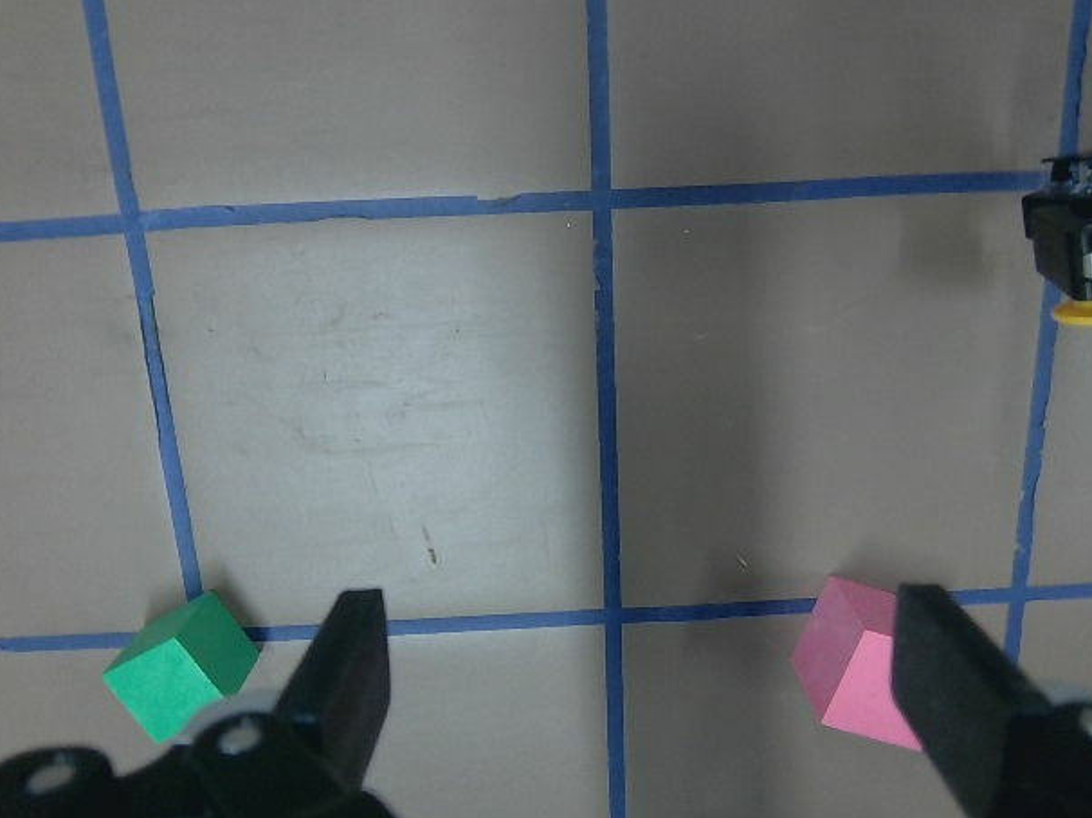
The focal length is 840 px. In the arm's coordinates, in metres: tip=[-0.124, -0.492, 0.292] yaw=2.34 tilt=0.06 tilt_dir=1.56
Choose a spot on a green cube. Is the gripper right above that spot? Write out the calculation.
Green cube: pixel (193, 654)
Going straight down, the gripper lands at: (588, 334)
Error right in the picture ≈ -0.213 m
Error up in the picture ≈ -0.160 m
Picture right, in the arm's axes = (cos(yaw), sin(yaw)) = (cos(2.34), sin(2.34)) = (-0.696, 0.718)
Picture up, in the arm's axes = (-sin(yaw), cos(yaw)) = (-0.718, -0.696)
Move = error right * picture right + error up * picture up = -0.213 * (-0.696, 0.718) + (-0.160) * (-0.718, -0.696) = (0.263, -0.042) m
Goal = tip + move = (-0.124, -0.492) + (0.263, -0.042) = (0.139, -0.534) m
Length of the move = sqrt(0.263^2 + (-0.042)^2) = 0.266 m
Lined up (within 0.02 m)? 0.266 >= 0.02, so no
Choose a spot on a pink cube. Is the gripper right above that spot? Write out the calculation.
Pink cube: pixel (842, 658)
Going straight down, the gripper lands at: (588, 334)
Error right in the picture ≈ 0.130 m
Error up in the picture ≈ -0.169 m
Picture right, in the arm's axes = (cos(yaw), sin(yaw)) = (cos(2.34), sin(2.34)) = (-0.696, 0.718)
Picture up, in the arm's axes = (-sin(yaw), cos(yaw)) = (-0.718, -0.696)
Move = error right * picture right + error up * picture up = 0.130 * (-0.696, 0.718) + (-0.169) * (-0.718, -0.696) = (0.031, 0.211) m
Goal = tip + move = (-0.124, -0.492) + (0.031, 0.211) = (-0.093, -0.281) m
Length of the move = sqrt(0.031^2 + 0.211^2) = 0.213 m
Lined up (within 0.02 m)? 0.213 >= 0.02, so no
